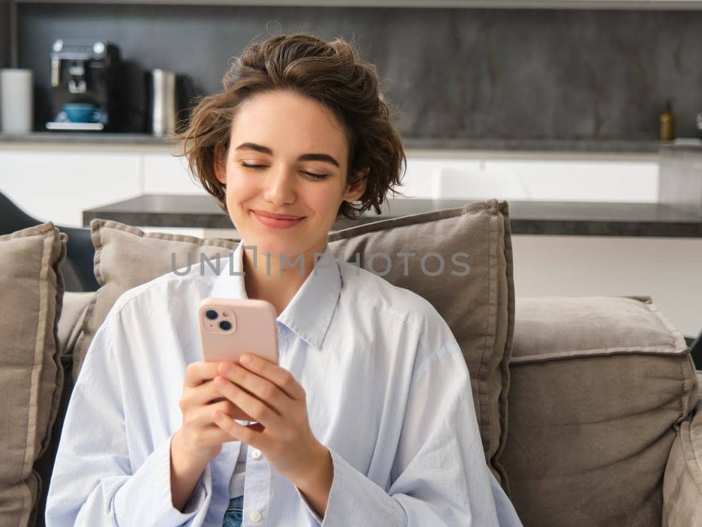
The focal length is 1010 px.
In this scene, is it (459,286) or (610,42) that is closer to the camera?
(459,286)

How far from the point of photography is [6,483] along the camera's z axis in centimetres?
138

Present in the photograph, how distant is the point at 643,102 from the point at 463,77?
0.90 metres

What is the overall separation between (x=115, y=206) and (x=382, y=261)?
1173mm

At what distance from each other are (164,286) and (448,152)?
3266 millimetres

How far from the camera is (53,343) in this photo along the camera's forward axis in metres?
1.45

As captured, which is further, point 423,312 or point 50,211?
point 50,211

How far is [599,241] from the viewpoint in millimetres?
2641

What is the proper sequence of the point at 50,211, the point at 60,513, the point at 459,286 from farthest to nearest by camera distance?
the point at 50,211
the point at 459,286
the point at 60,513

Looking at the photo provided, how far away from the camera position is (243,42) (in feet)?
16.7

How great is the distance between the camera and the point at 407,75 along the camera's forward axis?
511 cm

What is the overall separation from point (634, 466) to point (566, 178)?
3.10 meters

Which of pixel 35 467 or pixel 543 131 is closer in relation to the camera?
pixel 35 467

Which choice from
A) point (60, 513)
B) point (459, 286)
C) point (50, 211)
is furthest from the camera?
point (50, 211)

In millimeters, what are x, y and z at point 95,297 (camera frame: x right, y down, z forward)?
(-406, 54, 1595)

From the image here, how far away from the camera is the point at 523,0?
4.72 metres

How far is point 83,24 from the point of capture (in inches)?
200

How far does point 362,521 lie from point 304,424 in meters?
0.14

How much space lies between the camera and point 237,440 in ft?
3.58

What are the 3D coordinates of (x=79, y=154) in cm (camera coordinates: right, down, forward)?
(-123, -49, 452)

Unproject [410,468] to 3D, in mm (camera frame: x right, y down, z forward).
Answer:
(71, 243, 1204)

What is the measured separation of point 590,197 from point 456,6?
1.26 m

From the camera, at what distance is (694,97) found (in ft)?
16.6
